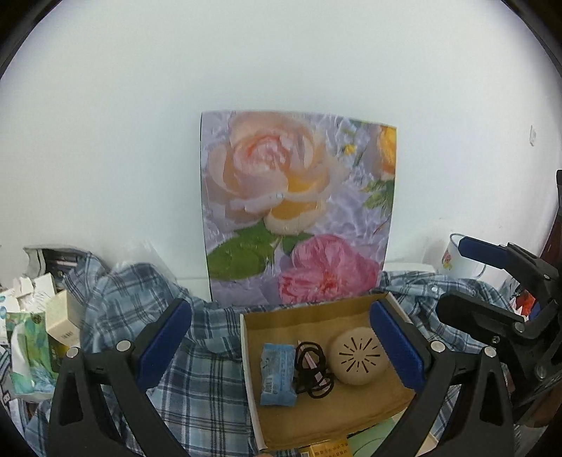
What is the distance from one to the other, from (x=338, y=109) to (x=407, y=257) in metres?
0.384

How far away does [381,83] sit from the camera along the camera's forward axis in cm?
26.1

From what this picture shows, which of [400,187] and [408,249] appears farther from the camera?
[408,249]

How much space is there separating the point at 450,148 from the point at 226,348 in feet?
1.871

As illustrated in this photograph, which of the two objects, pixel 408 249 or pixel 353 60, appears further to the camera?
pixel 408 249

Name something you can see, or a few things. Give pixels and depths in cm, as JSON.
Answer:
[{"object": "flower poster", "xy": [299, 207], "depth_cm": 30.1}, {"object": "plain white wall", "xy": [281, 63], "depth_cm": 23.2}]

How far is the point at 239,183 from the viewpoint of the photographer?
281 mm

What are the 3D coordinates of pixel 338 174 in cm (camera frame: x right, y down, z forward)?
(8.2, -9.0, 29.3)

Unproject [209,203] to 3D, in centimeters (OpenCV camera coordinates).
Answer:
(-9.8, -4.7, 28.4)

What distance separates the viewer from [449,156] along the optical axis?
349mm

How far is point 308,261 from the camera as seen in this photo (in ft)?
1.075

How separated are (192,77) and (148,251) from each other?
0.971 ft

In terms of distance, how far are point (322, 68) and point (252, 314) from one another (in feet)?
1.202

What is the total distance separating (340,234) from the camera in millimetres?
321

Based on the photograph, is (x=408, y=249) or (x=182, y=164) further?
(x=408, y=249)

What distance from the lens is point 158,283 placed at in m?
0.293

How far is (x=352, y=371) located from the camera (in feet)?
0.730

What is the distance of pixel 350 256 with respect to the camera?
335 millimetres
